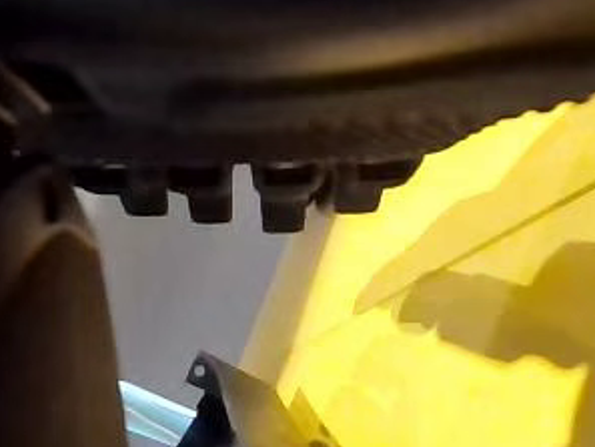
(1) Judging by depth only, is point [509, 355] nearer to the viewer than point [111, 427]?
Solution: no
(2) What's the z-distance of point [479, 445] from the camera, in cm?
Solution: 16.3
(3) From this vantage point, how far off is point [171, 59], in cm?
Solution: 6.1
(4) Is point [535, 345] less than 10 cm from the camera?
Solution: no
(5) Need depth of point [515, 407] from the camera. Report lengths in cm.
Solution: 16.0
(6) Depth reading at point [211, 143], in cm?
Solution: 7.5
